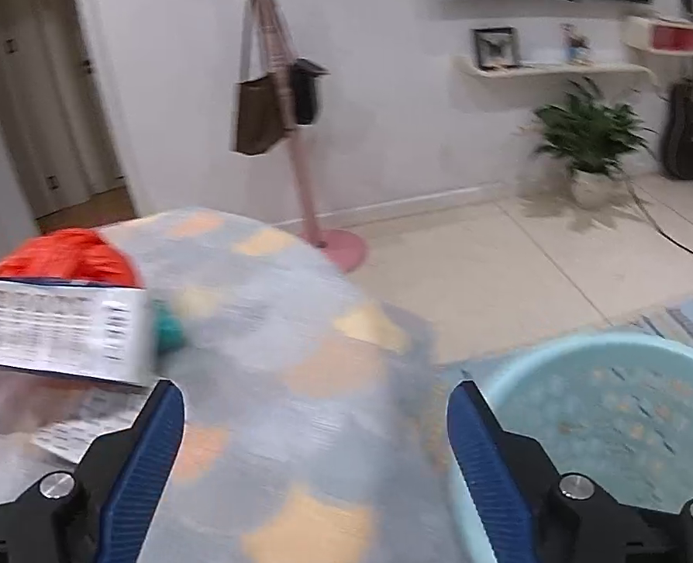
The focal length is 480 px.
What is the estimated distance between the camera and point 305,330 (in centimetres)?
30.8

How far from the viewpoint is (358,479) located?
0.707 ft

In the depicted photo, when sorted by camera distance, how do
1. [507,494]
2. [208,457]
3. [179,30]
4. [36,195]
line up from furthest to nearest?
[36,195] → [179,30] → [208,457] → [507,494]

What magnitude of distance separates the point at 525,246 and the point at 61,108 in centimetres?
309.2

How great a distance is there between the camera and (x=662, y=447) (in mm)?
363

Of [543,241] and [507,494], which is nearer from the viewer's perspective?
[507,494]

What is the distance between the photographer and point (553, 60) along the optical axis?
70.22 inches

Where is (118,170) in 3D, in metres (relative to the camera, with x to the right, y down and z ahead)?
(-1.741, -0.850, 3.312)

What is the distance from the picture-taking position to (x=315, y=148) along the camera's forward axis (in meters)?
1.880

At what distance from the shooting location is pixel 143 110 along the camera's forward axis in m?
1.697

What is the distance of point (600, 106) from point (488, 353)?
1275 millimetres

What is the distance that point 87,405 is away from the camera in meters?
0.268

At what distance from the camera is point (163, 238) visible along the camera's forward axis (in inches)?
17.65

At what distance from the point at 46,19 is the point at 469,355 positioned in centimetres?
334.6

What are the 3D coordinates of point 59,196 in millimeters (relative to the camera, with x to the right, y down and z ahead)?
(-2160, -640, 3102)

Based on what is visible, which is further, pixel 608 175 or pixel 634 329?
pixel 608 175

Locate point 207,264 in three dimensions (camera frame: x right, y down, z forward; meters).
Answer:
(-0.119, -0.015, 0.398)

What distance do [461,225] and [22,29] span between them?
10.390ft

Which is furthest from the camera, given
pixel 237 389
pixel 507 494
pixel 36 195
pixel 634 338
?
pixel 36 195

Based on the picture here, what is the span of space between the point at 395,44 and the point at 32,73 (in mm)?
2629

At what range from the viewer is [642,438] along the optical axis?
0.378 m

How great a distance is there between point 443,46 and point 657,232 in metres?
1.160

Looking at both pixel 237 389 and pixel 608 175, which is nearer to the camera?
pixel 237 389
